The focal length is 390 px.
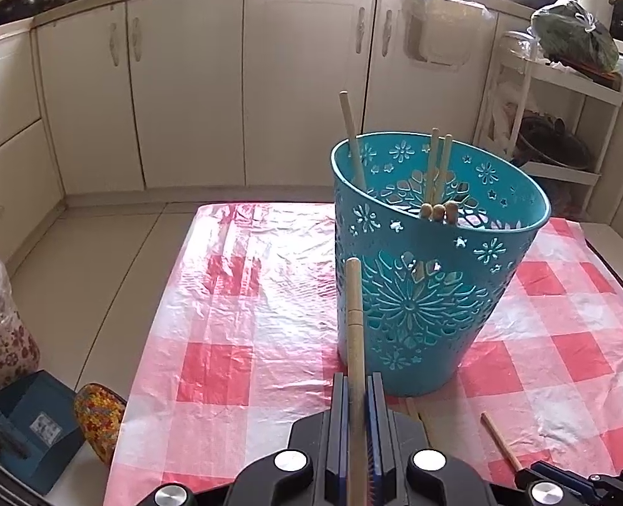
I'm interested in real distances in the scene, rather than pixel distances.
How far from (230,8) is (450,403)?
111.6 centimetres

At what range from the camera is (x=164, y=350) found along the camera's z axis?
0.944 ft

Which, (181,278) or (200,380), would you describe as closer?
(200,380)

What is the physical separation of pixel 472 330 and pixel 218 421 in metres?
0.183

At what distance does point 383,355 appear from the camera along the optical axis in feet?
0.792

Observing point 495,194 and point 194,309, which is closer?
point 495,194

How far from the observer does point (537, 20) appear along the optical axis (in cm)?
76.1

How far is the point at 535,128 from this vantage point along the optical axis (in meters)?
1.012

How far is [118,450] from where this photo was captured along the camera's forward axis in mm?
213

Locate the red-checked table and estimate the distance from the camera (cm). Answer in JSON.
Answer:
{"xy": [241, 344], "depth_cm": 30.2}

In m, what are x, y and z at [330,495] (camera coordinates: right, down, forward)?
(0.003, 0.050, 0.068)

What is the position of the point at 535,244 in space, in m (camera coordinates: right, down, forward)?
(0.283, -0.016, 0.430)

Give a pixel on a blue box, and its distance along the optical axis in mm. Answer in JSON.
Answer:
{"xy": [41, 425], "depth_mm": 617}

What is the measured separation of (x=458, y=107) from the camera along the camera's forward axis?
109.3cm

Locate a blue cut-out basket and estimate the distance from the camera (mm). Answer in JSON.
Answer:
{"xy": [428, 263], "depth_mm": 183}

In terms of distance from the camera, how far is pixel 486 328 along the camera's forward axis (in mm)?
322

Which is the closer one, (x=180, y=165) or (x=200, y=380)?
(x=200, y=380)

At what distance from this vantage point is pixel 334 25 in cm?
96.5

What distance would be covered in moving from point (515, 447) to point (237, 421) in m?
0.202

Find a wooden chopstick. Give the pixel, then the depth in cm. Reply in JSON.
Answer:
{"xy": [355, 338], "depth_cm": 13.5}

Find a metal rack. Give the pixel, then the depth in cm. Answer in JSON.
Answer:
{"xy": [578, 82], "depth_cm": 75.7}

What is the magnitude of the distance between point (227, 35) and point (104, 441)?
3.450 ft
